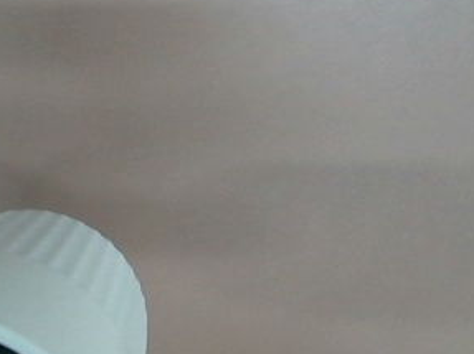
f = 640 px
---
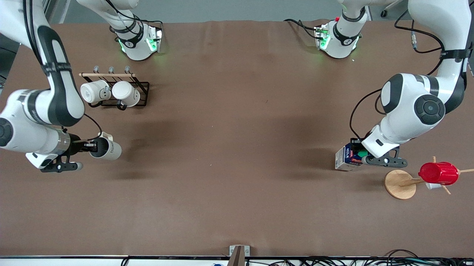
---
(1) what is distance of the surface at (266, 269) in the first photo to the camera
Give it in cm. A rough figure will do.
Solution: 32
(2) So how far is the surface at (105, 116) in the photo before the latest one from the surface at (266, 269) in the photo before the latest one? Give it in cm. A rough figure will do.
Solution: 11
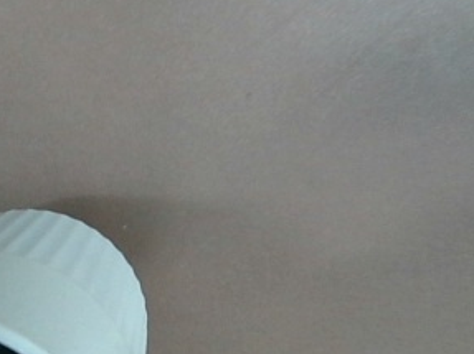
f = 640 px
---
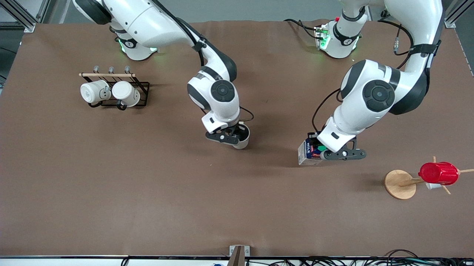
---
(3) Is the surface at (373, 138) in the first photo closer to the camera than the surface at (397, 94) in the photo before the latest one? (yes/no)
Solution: No
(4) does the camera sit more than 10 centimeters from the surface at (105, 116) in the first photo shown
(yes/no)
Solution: Yes
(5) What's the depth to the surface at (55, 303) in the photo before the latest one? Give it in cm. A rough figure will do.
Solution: 14
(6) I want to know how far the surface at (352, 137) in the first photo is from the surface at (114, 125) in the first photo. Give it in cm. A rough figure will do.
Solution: 11
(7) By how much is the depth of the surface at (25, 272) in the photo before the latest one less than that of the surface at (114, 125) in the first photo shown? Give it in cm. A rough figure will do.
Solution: 14
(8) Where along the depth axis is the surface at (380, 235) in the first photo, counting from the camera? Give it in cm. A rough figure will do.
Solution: 31
